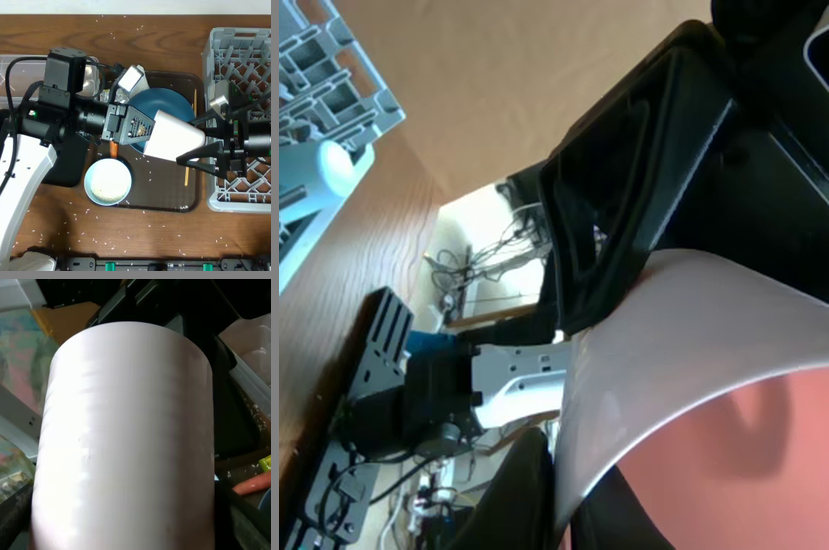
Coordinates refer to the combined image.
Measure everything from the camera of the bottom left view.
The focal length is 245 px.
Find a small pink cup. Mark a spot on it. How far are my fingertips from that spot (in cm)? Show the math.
Where the fingertips would meet: at (126, 503), depth ~ 9.5 cm
Small pink cup: at (123, 429), depth ~ 7.2 cm
Forward = object depth - fingertip depth = 7.2 - 9.5 = -2.3 cm
Right of the fingertips ~ -0.1 cm
Down from the fingertips ~ -3.0 cm
Distance = sqrt(forward**2 + right**2 + down**2) = sqrt((-2.3)**2 + (-0.1)**2 + (-3.0)**2) = 3.8 cm
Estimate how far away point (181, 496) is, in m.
0.07
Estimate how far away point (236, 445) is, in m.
0.48
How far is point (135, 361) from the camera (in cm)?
7.9
